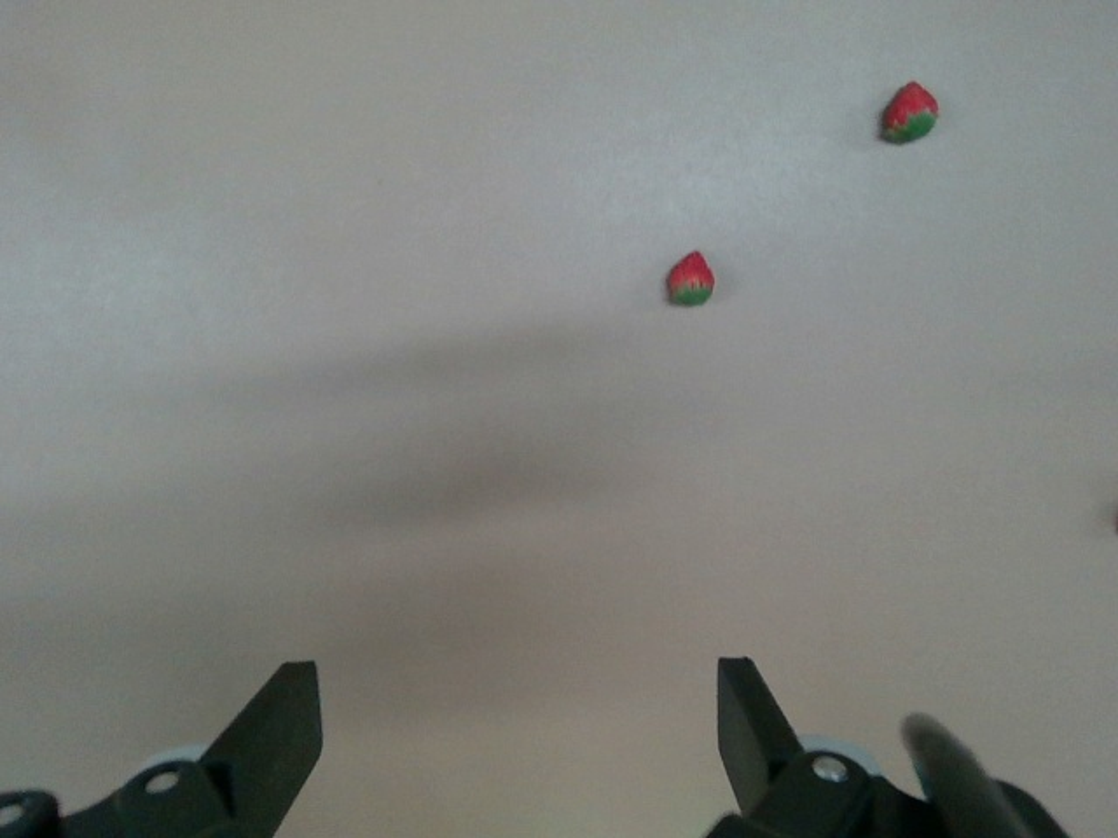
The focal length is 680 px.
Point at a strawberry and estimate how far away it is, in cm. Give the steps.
Position in the image: (910, 114)
Endpoints: (889, 103), (930, 130)
Size in pixels = √((930 - 889)² + (130 - 103)²) = 49 px
True size ≈ 3.2 cm
Depth = focal length · true size / size in pixels = 680 · 3.2 / 49 = 44.4 cm
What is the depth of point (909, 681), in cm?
56.8
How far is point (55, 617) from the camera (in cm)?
59.8
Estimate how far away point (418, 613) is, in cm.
57.6
